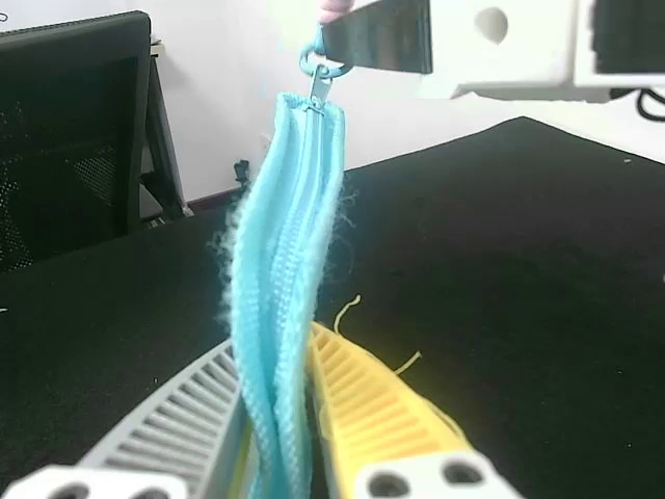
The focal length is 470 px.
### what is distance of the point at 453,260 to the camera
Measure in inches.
It's 16.8 in away.

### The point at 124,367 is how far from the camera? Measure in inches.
14.6 in from the camera.

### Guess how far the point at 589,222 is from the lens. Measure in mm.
Maybe 462 mm.

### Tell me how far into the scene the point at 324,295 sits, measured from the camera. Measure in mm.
It's about 395 mm away.

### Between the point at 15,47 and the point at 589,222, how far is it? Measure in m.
It comes to 0.635 m.

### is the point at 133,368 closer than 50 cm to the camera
Yes

